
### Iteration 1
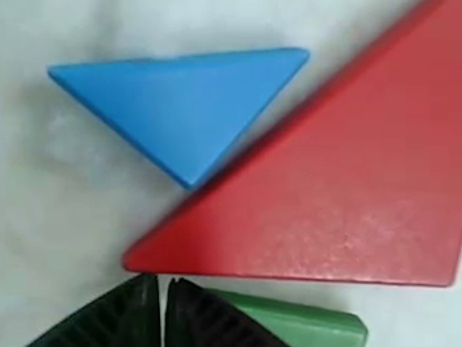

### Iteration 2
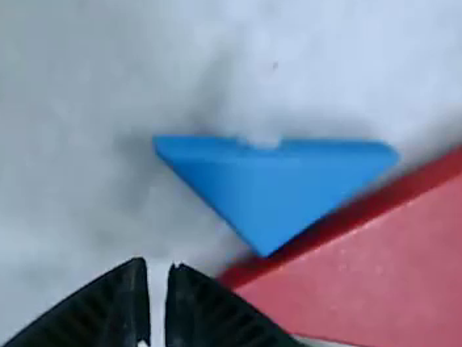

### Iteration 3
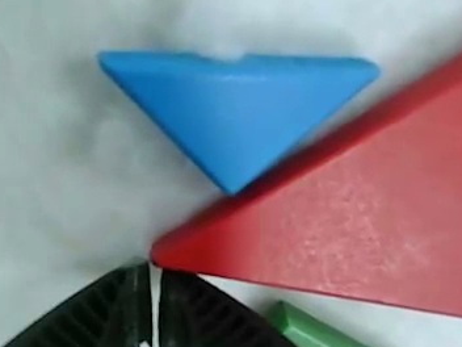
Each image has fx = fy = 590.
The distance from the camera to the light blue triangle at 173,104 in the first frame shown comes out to eleven centimetres.
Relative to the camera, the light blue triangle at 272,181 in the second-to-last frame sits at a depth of twelve centimetres.
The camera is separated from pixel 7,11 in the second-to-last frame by eleven centimetres.
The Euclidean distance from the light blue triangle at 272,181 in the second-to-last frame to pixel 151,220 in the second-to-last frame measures three centimetres.
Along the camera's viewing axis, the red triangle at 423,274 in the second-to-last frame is thirteen centimetres out.
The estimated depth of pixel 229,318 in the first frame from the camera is eleven centimetres.
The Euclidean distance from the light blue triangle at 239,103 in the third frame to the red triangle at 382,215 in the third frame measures four centimetres.
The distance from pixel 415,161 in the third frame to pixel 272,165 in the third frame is three centimetres.
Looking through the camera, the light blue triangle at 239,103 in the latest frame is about ten centimetres away.
